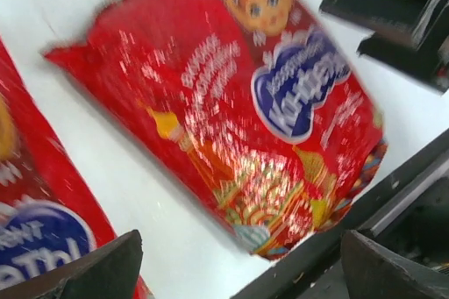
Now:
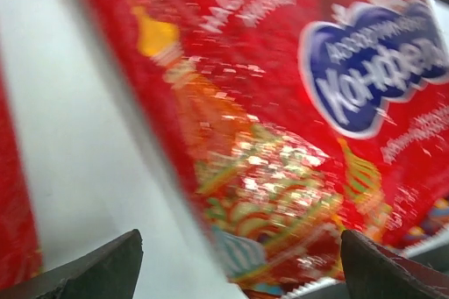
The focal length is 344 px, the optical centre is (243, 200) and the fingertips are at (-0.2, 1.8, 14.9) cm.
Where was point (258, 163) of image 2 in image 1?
[249, 179]
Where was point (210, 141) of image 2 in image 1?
[218, 175]
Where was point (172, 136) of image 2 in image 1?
[194, 179]
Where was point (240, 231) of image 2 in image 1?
[251, 222]
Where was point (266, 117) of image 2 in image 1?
[245, 149]
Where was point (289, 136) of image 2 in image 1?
[262, 155]
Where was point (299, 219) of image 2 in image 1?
[283, 204]
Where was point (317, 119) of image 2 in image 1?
[275, 138]
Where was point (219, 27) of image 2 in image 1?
[200, 103]
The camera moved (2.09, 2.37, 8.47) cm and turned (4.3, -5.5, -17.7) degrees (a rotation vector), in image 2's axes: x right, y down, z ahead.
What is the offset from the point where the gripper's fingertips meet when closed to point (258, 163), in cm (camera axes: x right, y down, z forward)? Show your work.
In image 1: (249, 179)
Lens distortion: small
With the camera's turn undone = (249, 179) rotated by (-4.3, 5.5, 17.7) degrees = (284, 212)
Shift in y = 212 - 163 = 49 px
Pixels from centre = 212 - 200 = 12 px
Depth = (focal length * move down - pixels from centre * move ahead) / shift = (344 * 2.37 - 12 * 8.47) / 49 = (815.28 - 101.64) / 49 = 713.64 / 49 = 14.6 cm
Right of the camera = (x - centre x) * depth / focal length = (258 - 243) * 14.6 / 344 = 0.6 cm
Down from the camera = (y - centre y) * depth / focal length = (163 - 200) * 14.6 / 344 = -1.6 cm
Offset = (right, down, depth) - fingertips = (0.6, -1.6, 14.6) - (-0.2, 1.8, 14.9) = (0.8, -3.4, -0.3) cm
Between the fingers? no
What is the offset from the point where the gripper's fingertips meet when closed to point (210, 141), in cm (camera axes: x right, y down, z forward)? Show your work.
In image 1: (218, 175)
Lens distortion: small
With the camera's turn undone = (218, 175) rotated by (-4.3, 5.5, 17.7) degrees = (255, 199)
Shift in y = 199 - 141 = 58 px
Pixels from centre = 199 - 200 = -1 px
Depth = (focal length * move down - pixels from centre * move ahead) / shift = (344 * 2.37 - (-1) * 8.47) / 58 = (815.28 - (-8.47)) / 58 = 823.75 / 58 = 14.2 cm
Right of the camera = (x - centre x) * depth / focal length = (210 - 243) * 14.2 / 344 = -1.4 cm
Down from the camera = (y - centre y) * depth / focal length = (141 - 200) * 14.2 / 344 = -2.4 cm
Offset = (right, down, depth) - fingertips = (-1.4, -2.4, 14.2) - (-0.2, 1.8, 14.9) = (-1.2, -4.2, -0.7) cm
Between the fingers? no
